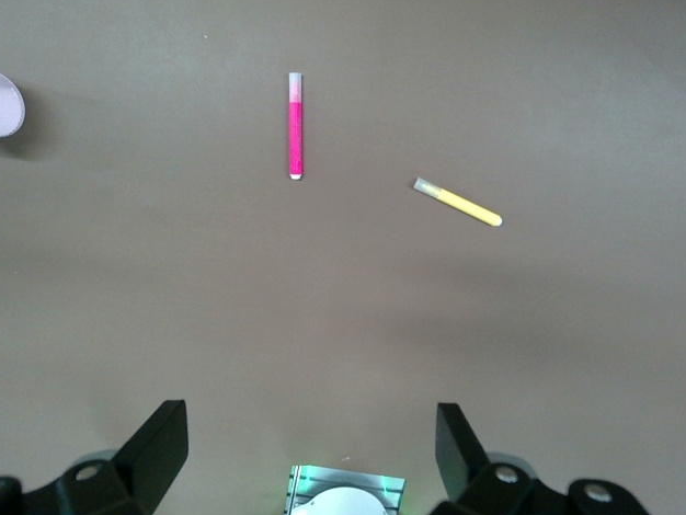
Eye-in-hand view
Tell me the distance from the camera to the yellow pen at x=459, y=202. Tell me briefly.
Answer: Roughly 57.8 centimetres.
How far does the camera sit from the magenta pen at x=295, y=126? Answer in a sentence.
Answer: The camera is 55.0 centimetres from the magenta pen at x=295, y=126.
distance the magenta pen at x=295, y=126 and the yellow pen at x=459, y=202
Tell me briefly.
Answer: About 24.2 centimetres, straight-line.
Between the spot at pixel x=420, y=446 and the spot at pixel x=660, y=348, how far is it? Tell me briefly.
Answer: Somewhere around 40.4 centimetres.
